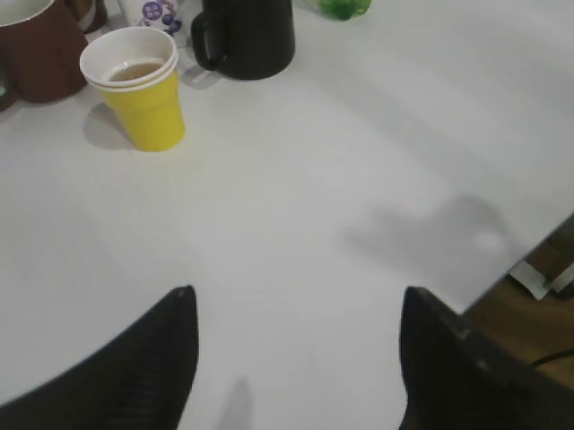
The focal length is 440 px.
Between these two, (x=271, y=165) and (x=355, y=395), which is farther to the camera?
(x=271, y=165)

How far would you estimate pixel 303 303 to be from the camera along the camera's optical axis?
0.966 ft

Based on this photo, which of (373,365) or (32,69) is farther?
(32,69)

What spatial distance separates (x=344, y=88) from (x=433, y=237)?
179mm

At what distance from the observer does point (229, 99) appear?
42.5 centimetres

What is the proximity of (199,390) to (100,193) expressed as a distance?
0.181 m

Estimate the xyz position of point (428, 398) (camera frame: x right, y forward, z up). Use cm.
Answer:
(3.0, 9.6, -4.3)

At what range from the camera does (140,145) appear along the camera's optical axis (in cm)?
38.2

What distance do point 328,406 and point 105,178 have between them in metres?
0.249

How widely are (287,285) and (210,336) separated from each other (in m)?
0.060

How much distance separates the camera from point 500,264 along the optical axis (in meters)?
0.307

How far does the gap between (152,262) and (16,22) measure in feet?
0.778

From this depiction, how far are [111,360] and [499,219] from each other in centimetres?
31.4

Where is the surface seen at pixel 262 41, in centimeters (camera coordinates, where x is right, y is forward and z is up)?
(-2.3, 41.3, 14.8)

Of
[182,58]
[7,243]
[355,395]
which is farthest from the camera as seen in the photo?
[182,58]

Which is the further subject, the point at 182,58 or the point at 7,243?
the point at 182,58

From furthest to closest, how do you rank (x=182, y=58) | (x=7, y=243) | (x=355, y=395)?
(x=182, y=58) > (x=7, y=243) > (x=355, y=395)

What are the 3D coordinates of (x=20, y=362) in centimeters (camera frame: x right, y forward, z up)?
(-16.7, 27.8, -10.2)

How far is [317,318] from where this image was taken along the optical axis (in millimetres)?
288

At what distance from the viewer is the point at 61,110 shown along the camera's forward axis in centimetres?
42.3

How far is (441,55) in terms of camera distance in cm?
45.2

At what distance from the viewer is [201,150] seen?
385 millimetres

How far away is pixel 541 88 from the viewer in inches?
16.33
